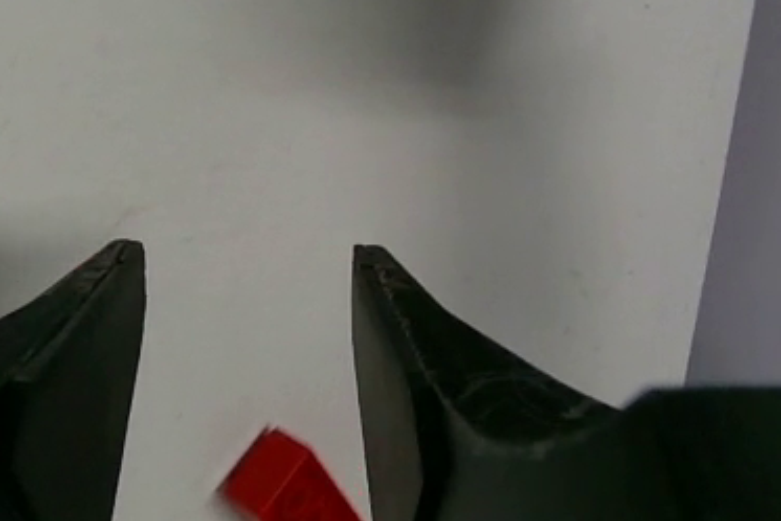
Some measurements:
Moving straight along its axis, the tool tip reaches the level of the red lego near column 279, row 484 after 1.8 centimetres.
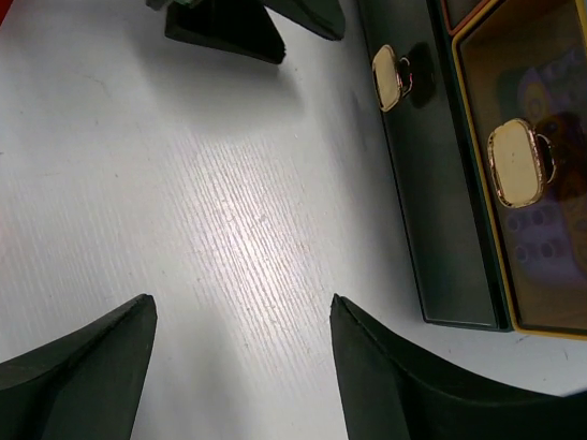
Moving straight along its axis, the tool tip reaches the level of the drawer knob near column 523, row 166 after 6.4 centimetres.
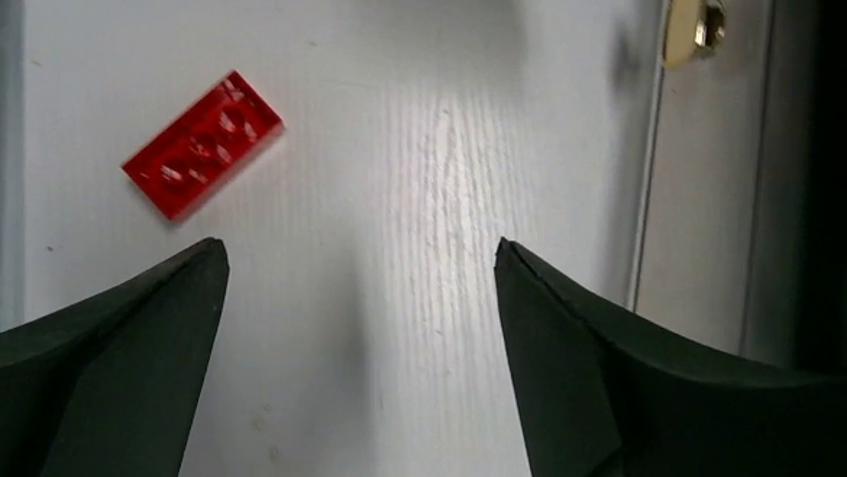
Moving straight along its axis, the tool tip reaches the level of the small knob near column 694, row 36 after 12.2 centimetres.
